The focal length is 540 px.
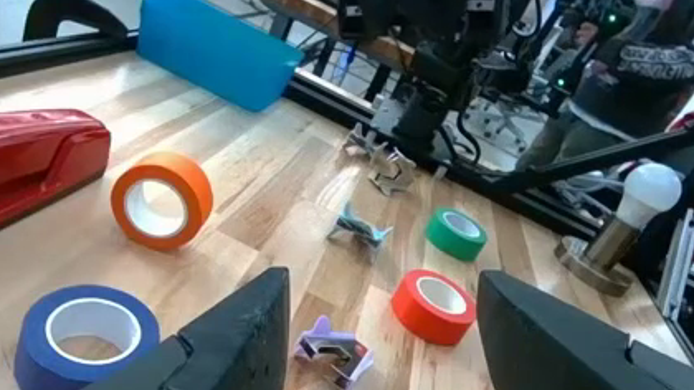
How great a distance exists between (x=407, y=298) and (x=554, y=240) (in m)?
0.408

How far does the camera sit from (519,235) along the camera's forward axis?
69.8 cm

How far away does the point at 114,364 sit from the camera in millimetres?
243

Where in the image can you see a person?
[665,42]

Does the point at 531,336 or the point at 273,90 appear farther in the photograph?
the point at 273,90

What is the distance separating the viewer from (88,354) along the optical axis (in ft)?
0.876

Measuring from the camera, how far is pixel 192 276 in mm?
354

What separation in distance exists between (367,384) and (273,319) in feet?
0.893

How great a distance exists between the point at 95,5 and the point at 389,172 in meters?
0.392

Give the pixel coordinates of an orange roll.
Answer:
(162, 204)

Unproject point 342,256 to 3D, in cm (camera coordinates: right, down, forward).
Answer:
(-0.4, 5.3, 45.8)

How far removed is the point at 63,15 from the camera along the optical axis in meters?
0.592

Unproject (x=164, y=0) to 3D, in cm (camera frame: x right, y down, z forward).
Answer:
(-22.6, -24.0, 66.0)

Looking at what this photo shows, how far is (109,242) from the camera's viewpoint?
1.143 feet

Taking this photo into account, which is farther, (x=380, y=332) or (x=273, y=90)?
(x=273, y=90)

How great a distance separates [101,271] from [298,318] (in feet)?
0.423

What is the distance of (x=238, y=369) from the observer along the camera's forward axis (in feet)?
0.221

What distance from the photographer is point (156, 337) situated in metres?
0.265

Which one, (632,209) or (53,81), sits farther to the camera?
(632,209)
